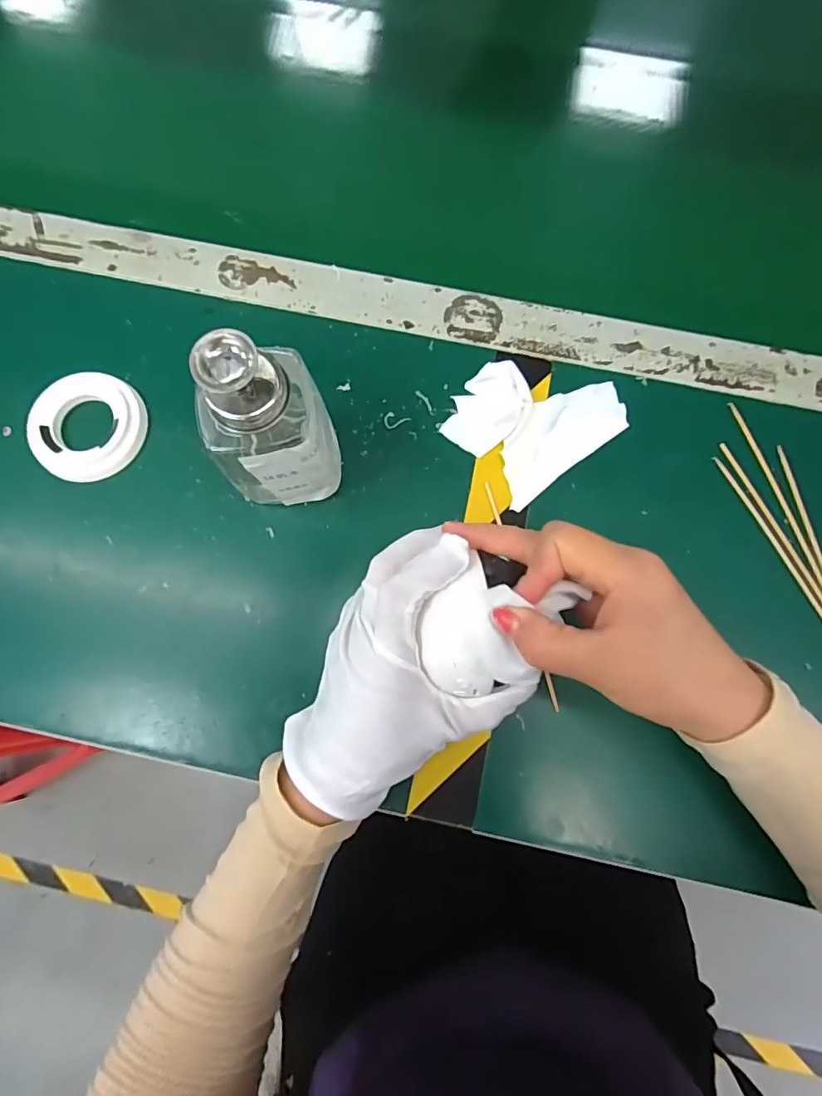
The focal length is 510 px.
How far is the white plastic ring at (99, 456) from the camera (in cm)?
32.9
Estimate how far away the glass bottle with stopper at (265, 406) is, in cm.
26.9
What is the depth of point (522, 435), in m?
0.318
